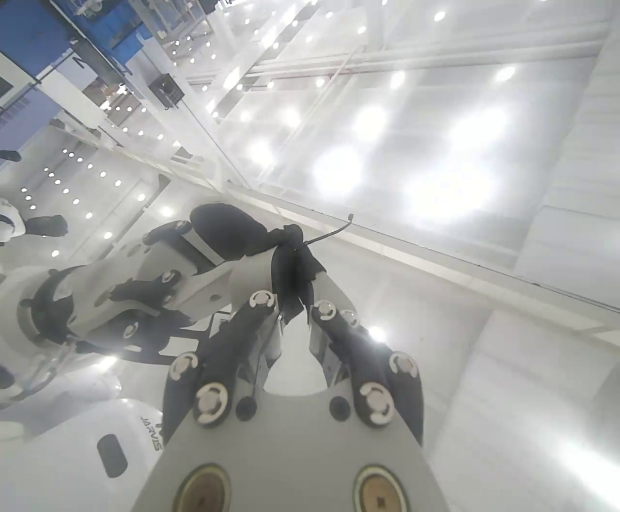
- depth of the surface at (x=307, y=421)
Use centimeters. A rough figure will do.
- Somewhere near 6 cm.
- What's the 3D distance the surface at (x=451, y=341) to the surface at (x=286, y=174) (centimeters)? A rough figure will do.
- 318 cm
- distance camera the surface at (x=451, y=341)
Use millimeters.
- The depth is 2107 mm.
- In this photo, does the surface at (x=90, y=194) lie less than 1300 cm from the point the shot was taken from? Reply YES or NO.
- YES
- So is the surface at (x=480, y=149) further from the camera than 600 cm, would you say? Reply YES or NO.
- NO
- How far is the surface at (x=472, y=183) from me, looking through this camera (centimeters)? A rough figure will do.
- Approximately 237 cm.
